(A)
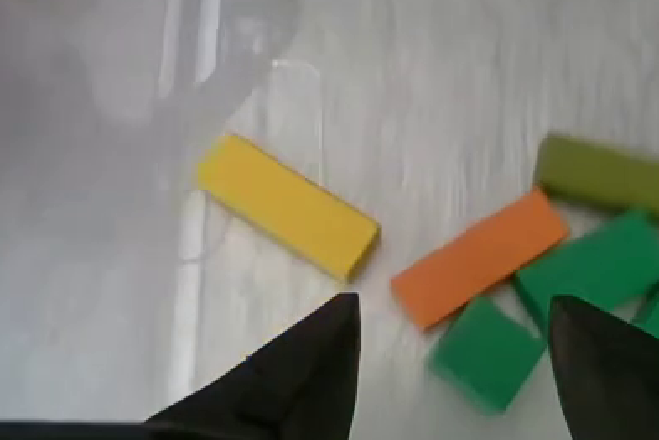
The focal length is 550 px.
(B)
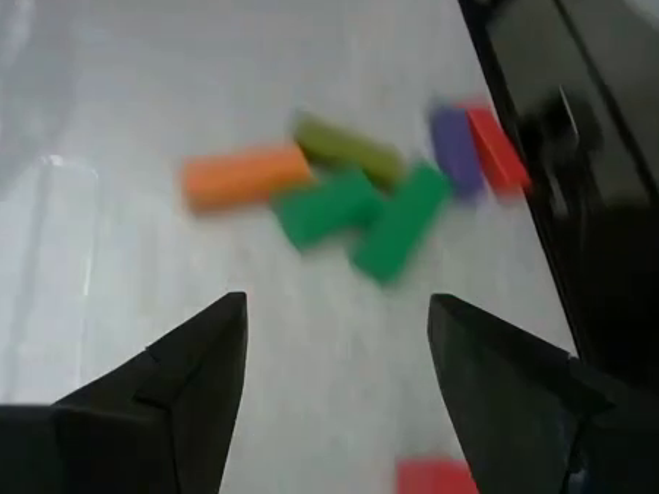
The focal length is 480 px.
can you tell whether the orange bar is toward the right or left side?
Left
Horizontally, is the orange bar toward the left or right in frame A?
Right
